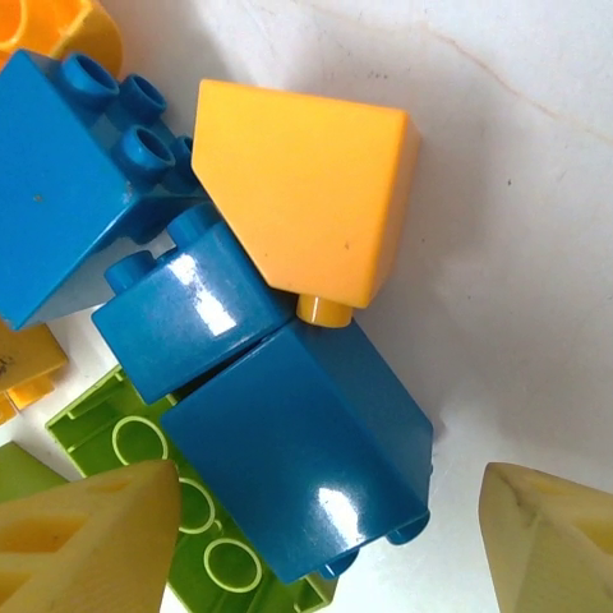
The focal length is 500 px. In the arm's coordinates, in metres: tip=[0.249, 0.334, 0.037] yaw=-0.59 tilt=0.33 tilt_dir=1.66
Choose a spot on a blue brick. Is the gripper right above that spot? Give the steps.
Blue brick: at (300, 446)
Where the gripper would land: (330, 485)
Gap right in the picture ≈ -0.004 m
Gap up in the picture ≈ 0.011 m
Picture right, in the arm's axes = (cos(yaw), sin(yaw)) = (cos(-0.59), sin(-0.59)) = (0.831, -0.556)
Picture up, in the arm's axes = (-sin(yaw), cos(yaw)) = (0.556, 0.831)
Move = gap right · picture right + gap up · picture up = -0.004 · (0.831, -0.556) + 0.011 · (0.556, 0.831) = (0.003, 0.011) m
Target = tip + move = (0.249, 0.334) + (0.003, 0.011) = (0.252, 0.345) m
Length of the move = √(0.003² + 0.011²) = 0.011 m
Lined up (within 0.02 m)? 0.011 < 0.02, so yes
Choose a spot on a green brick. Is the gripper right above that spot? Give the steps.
Green brick: at (141, 441)
Where the gripper would land: (330, 485)
Gap right in the picture ≈ -0.043 m
Gap up in the picture ≈ 0.001 m
Picture right, in the arm's axes = (cos(yaw), sin(yaw)) = (cos(-0.59), sin(-0.59)) = (0.831, -0.556)
Picture up, in the arm's axes = (-sin(yaw), cos(yaw)) = (0.556, 0.831)
Move = gap right · picture right + gap up · picture up = -0.043 · (0.831, -0.556) + 0.001 · (0.556, 0.831) = (-0.035, 0.025) m
Target = tip + move = (0.249, 0.334) + (-0.035, 0.025) = (0.214, 0.359) m
Length of the move = √((-0.035)² + 0.025²) = 0.043 m
Lined up (within 0.02 m)? 0.043 ≥ 0.02, so no
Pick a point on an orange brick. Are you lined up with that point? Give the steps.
Orange brick: at (300, 192)
Where the gripper would land: (330, 485)
Gap right in the picture ≈ -0.003 m
Gap up in the picture ≈ 0.052 m
Picture right, in the arm's axes = (cos(yaw), sin(yaw)) = (cos(-0.59), sin(-0.59)) = (0.831, -0.556)
Picture up, in the arm's axes = (-sin(yaw), cos(yaw)) = (0.556, 0.831)
Move = gap right · picture right + gap up · picture up = -0.003 · (0.831, -0.556) + 0.052 · (0.556, 0.831) = (0.026, 0.045) m
Target = tip + move = (0.249, 0.334) + (0.026, 0.045) = (0.275, 0.379) m
Length of the move = √(0.026² + 0.045²) = 0.052 m
Lined up (within 0.02 m)? 0.052 ≥ 0.02, so no
